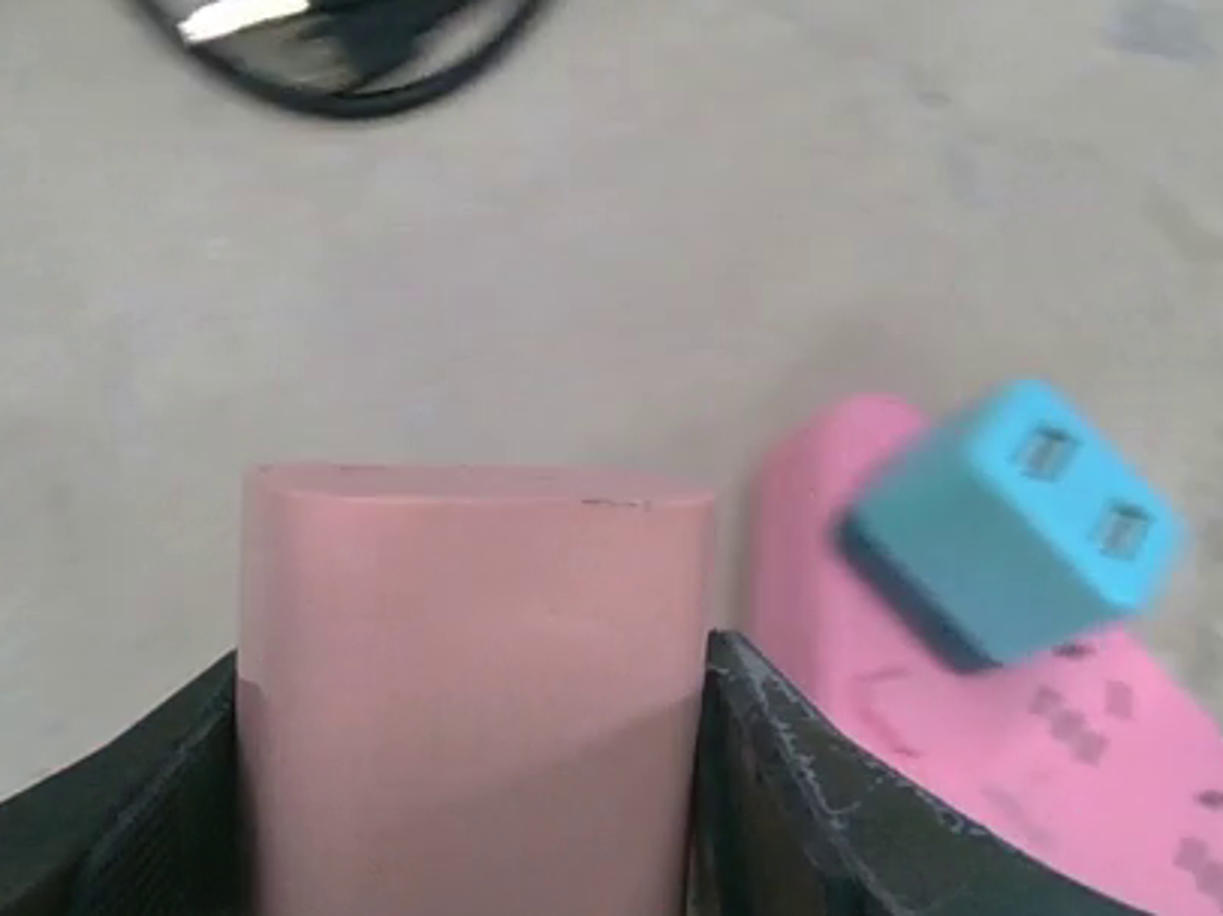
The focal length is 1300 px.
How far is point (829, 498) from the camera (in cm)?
24.9
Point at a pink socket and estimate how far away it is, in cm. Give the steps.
Pixel: (468, 661)
Edges: (239, 727), (694, 727)
Span in pixels = 694 - 239 = 455 px
Actual span ≈ 4.0 cm
Distance = focal length × actual span / span in pixels = 1300 × 4.0 / 455 = 11.4 cm
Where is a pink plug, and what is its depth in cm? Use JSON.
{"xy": [1064, 745], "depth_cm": 25.0}
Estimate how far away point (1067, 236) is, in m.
0.323
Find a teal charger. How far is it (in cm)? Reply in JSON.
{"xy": [1010, 534], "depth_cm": 21.1}
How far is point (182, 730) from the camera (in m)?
0.114
